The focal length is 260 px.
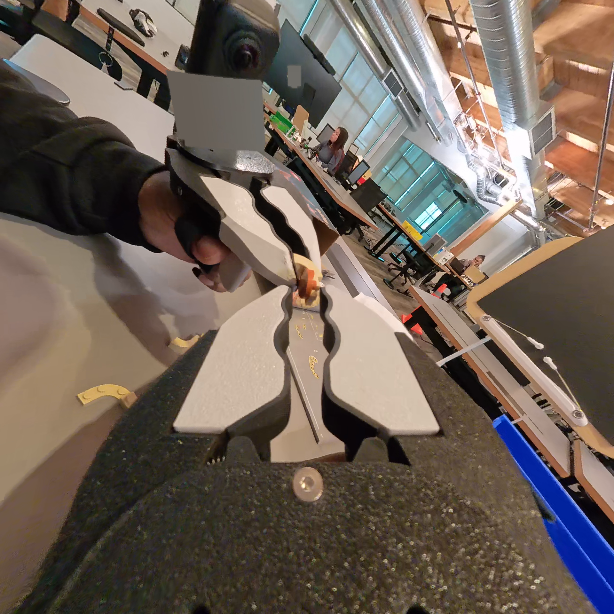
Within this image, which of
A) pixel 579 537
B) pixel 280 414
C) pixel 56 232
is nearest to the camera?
pixel 280 414

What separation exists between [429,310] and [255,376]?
179.5 centimetres

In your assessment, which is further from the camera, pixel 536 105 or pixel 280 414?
pixel 536 105

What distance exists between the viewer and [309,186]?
9.921 feet

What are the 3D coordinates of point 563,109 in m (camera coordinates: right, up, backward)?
(3.568, 2.749, -3.586)

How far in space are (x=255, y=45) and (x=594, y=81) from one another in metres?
5.364

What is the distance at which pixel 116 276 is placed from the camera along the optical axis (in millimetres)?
238

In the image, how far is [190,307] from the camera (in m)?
0.268

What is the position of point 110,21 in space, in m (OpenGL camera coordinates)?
(-0.904, 1.312, -1.183)

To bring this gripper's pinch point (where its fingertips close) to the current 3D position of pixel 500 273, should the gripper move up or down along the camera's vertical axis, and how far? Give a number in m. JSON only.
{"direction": "up", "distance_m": 0.059}

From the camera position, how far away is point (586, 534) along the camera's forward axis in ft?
0.950

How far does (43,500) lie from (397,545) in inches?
7.06

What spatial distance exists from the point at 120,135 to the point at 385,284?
170.65 inches

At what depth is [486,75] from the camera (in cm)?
406.4

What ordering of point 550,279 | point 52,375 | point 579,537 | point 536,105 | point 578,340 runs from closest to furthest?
1. point 52,375
2. point 579,537
3. point 578,340
4. point 550,279
5. point 536,105

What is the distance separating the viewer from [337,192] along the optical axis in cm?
261.9

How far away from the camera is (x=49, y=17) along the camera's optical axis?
142.7 centimetres

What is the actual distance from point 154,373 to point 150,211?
134mm

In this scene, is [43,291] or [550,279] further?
[550,279]

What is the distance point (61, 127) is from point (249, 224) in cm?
20.1

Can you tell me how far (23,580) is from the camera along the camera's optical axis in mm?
111

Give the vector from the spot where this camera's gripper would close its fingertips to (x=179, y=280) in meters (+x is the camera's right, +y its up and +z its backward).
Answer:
(-0.141, 0.019, -0.140)

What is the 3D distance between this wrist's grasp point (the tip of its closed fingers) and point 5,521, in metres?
0.177

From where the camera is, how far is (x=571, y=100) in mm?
3525

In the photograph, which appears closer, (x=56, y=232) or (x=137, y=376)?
(x=137, y=376)

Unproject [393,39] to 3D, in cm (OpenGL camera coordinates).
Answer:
(139.9, 432.8, -416.8)

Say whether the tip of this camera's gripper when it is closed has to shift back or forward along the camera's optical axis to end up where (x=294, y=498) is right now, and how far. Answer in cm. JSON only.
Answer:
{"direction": "back", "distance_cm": 9.6}
